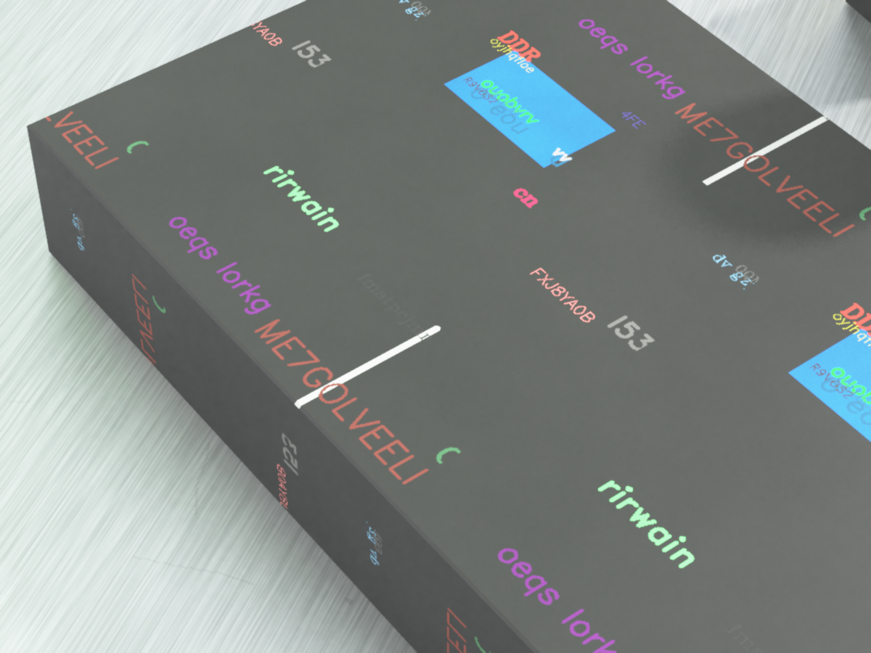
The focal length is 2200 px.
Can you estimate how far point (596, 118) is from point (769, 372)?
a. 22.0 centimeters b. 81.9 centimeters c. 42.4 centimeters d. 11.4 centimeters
d
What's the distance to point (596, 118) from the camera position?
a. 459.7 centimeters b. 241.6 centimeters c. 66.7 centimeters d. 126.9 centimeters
c
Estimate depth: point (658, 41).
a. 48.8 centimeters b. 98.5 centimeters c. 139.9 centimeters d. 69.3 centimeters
d
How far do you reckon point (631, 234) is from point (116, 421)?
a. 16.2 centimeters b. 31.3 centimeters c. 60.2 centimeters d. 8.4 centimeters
a
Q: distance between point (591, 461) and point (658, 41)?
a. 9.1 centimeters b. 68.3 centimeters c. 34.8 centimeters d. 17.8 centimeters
d
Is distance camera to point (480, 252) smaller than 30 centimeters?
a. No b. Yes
a
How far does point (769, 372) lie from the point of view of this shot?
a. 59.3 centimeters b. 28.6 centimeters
a
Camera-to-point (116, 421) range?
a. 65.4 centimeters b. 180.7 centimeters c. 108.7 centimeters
a
